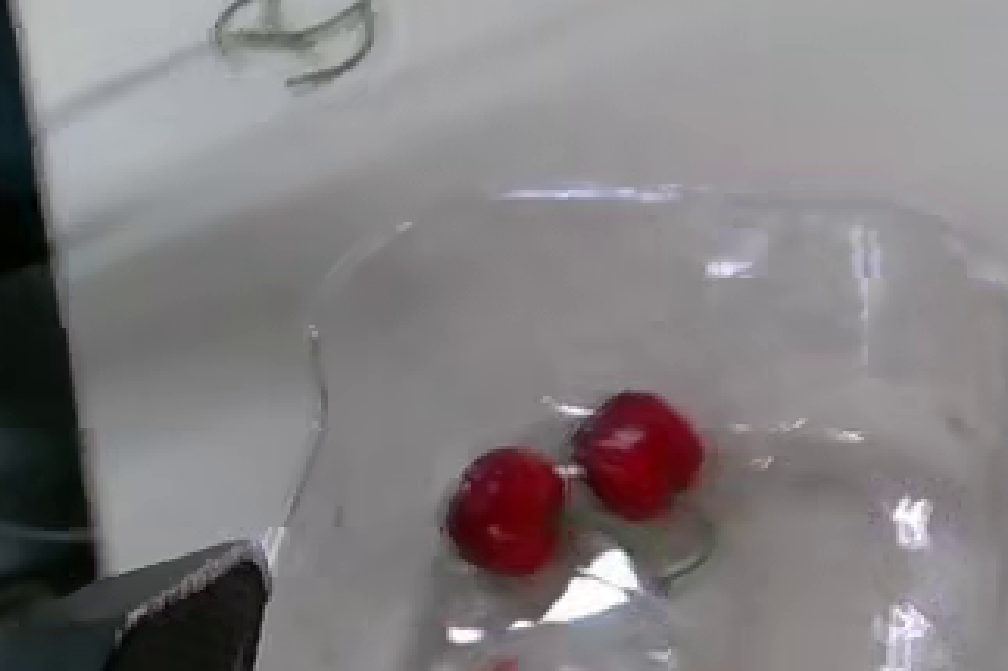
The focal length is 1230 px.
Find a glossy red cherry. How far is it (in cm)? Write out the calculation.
Position in the image: (500, 522)
Edge pixels: (505, 450), (505, 575)
Apparent size = 575 − 450 = 125 px
True size ≈ 3.0 cm
Distance = focal length × true size / apparent size = 1230 × 3.0 / 125 = 29.5 cm
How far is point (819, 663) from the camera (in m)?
0.275
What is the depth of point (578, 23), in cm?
40.4
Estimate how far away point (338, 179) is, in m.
0.387
